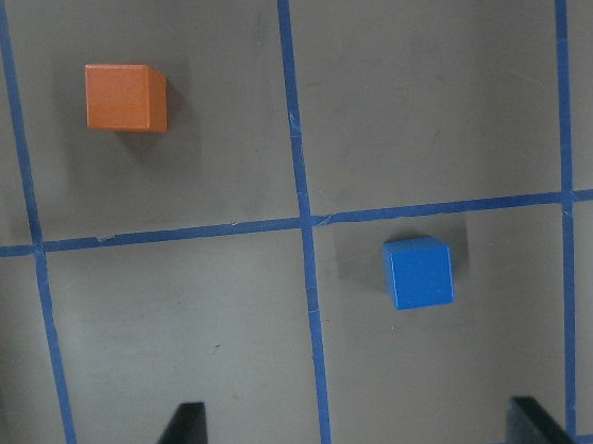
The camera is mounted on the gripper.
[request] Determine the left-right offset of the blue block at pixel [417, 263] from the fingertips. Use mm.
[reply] 69 right
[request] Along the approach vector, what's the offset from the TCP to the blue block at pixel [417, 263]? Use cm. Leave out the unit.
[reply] 24.5
